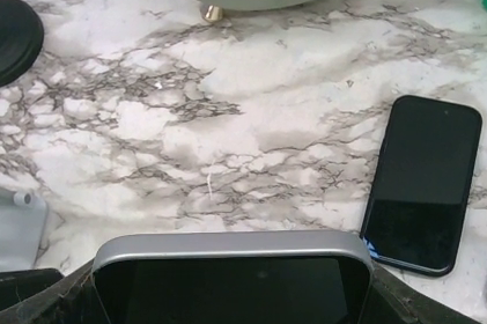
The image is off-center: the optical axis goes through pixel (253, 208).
<question>Suppose the camera sits at the origin with axes x forward, y left, z up. Where, in centimeters, is the phone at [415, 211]?</question>
<answer>(36.6, -13.1, -0.2)</answer>
